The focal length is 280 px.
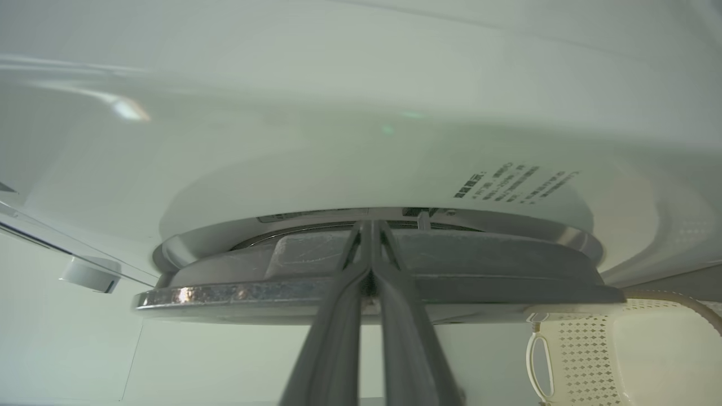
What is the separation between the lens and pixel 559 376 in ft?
1.402

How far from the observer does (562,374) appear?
0.428 m

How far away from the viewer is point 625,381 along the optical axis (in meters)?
0.409
